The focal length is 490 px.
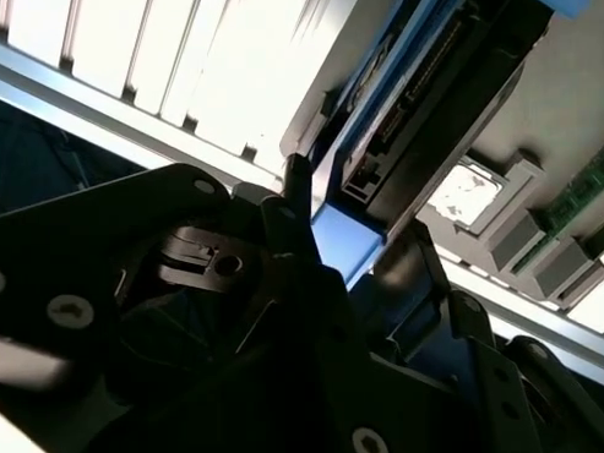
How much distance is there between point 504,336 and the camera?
346mm

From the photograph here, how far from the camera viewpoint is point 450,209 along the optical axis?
0.920 feet

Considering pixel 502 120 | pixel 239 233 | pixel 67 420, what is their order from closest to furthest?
pixel 67 420 < pixel 239 233 < pixel 502 120

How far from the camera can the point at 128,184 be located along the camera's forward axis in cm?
9.7

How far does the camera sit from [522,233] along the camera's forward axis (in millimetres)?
283

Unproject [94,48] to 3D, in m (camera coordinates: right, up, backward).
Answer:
(-0.119, 0.102, -0.279)

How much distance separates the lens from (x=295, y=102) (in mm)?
281

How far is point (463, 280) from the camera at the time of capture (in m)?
0.329

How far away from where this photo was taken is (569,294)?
0.288 metres

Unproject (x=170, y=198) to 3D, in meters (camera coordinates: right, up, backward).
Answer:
(-0.027, 0.006, -0.099)

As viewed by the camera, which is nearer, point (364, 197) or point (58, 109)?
point (364, 197)

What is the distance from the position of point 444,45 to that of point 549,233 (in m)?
0.191

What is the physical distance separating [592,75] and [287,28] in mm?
160

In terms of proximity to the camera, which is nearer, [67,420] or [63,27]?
[67,420]

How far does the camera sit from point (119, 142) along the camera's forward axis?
0.306 metres

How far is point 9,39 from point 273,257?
0.272 metres

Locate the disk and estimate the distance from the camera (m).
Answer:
(441, 87), 0.119 m

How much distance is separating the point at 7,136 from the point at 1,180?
0.134m
